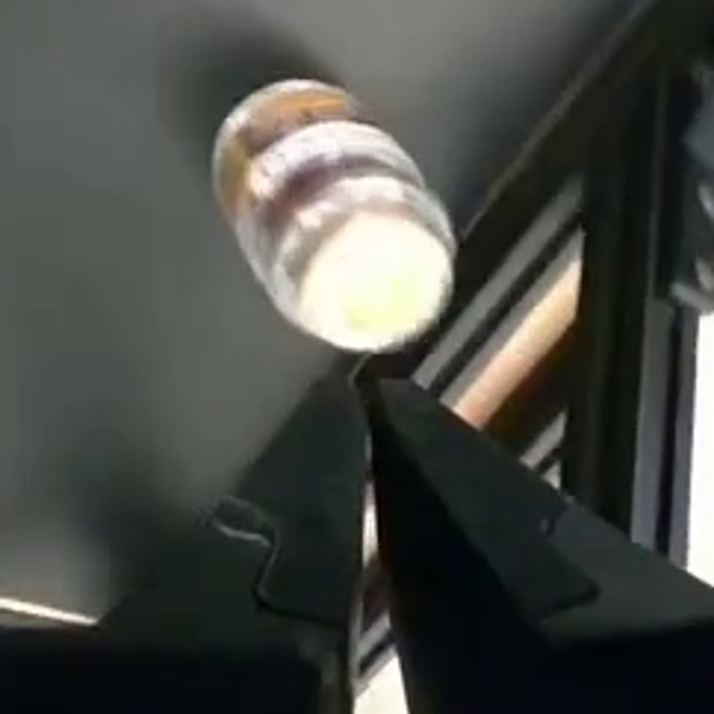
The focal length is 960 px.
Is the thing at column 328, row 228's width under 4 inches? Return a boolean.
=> True
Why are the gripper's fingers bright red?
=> The gripper's fingers are not bright red; they are black.
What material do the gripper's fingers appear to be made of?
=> Black plastic
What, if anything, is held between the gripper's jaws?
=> Nothing appears to be held
